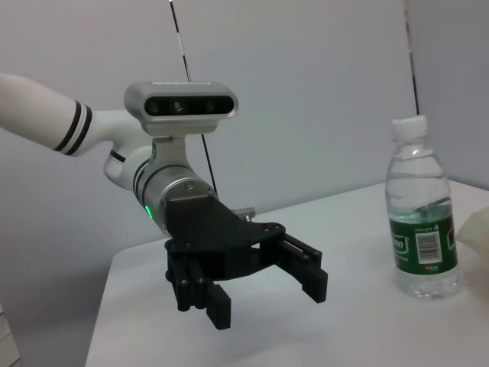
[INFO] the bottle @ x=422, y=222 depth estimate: 0.439 m.
